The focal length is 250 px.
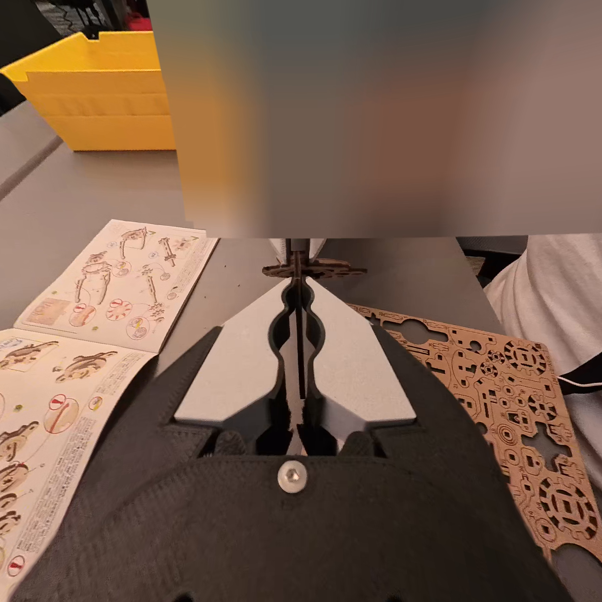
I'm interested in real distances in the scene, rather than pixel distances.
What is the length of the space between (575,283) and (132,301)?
37.3 centimetres

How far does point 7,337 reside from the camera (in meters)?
0.212

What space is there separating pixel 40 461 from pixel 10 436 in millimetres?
29

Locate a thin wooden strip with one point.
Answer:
(298, 342)

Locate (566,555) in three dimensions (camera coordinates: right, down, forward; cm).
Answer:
(15.0, 14.4, 14.3)

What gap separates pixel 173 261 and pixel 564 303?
1.159 feet

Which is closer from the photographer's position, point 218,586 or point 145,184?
point 218,586

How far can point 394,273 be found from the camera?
0.261 m

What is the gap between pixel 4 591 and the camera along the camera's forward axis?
13.5 cm

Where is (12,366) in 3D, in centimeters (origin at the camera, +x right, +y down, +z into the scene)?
(-21.7, 4.9, 19.0)

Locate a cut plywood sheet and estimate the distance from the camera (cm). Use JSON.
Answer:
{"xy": [488, 407], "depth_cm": 18.5}

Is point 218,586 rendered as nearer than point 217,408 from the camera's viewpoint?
Yes

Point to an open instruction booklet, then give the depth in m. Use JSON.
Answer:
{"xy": [97, 309], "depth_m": 0.235}

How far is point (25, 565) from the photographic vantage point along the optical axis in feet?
0.456

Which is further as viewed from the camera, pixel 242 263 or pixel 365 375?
pixel 242 263

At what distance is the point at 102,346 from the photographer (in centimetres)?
21.3

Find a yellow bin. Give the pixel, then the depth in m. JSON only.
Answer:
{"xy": [97, 107], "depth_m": 0.355}

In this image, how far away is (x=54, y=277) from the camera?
0.262 metres

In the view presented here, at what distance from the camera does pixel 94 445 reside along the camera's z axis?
16.3 cm

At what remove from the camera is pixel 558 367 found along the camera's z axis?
203mm

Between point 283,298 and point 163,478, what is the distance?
0.075 metres
